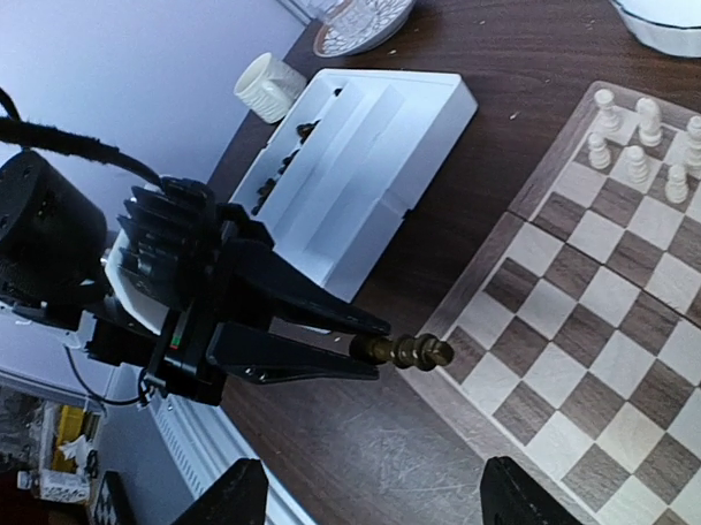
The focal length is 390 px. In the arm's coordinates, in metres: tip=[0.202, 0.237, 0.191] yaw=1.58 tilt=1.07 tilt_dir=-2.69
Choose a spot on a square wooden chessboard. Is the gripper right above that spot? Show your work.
Square wooden chessboard: pixel (585, 321)
Spot straight below the gripper: (536, 461)
Offset right in the image ≈ 0.044 m
Offset up in the image ≈ 0.077 m
Image right, in the arm's axes = (cos(yaw), sin(yaw)) = (cos(1.58), sin(1.58)) = (-0.009, 1.000)
Image up, in the arm's axes = (-sin(yaw), cos(yaw)) = (-1.000, -0.009)
Move = offset right × image right + offset up × image up = 0.044 × (-0.009, 1.000) + 0.077 × (-1.000, -0.009) = (-0.077, 0.043) m
Goal = tip + move = (0.202, 0.237) + (-0.077, 0.043) = (0.125, 0.280) m
Distance to move = √((-0.077)² + 0.043²) = 0.088 m
Lined up (within 0.02 m)? 0.088 ≥ 0.02, so no
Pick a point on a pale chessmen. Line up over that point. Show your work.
Pale chessmen: pixel (649, 131)
Spot straight below the gripper: (536, 461)
Offset right in the image ≈ 0.132 m
Offset up in the image ≈ 0.181 m
Image right, in the arm's axes = (cos(yaw), sin(yaw)) = (cos(1.58), sin(1.58)) = (-0.009, 1.000)
Image up, in the arm's axes = (-sin(yaw), cos(yaw)) = (-1.000, -0.009)
Move = offset right × image right + offset up × image up = 0.132 × (-0.009, 1.000) + 0.181 × (-1.000, -0.009) = (-0.182, 0.130) m
Goal = tip + move = (0.202, 0.237) + (-0.182, 0.130) = (0.020, 0.367) m
Distance to move = √((-0.182)² + 0.130²) = 0.224 m
Already lined up (within 0.02 m)? 0.224 ≥ 0.02, so no
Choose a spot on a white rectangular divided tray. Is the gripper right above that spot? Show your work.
White rectangular divided tray: pixel (390, 126)
Spot straight below the gripper: (536, 461)
Offset right in the image ≈ -0.093 m
Offset up in the image ≈ 0.353 m
Image right, in the arm's axes = (cos(yaw), sin(yaw)) = (cos(1.58), sin(1.58)) = (-0.009, 1.000)
Image up, in the arm's axes = (-sin(yaw), cos(yaw)) = (-1.000, -0.009)
Move = offset right × image right + offset up × image up = -0.093 × (-0.009, 1.000) + 0.353 × (-1.000, -0.009) = (-0.352, -0.096) m
Goal = tip + move = (0.202, 0.237) + (-0.352, -0.096) = (-0.150, 0.141) m
Distance to move = √((-0.352)² + (-0.096)²) = 0.365 m
Lined up (within 0.02 m)? 0.365 ≥ 0.02, so no
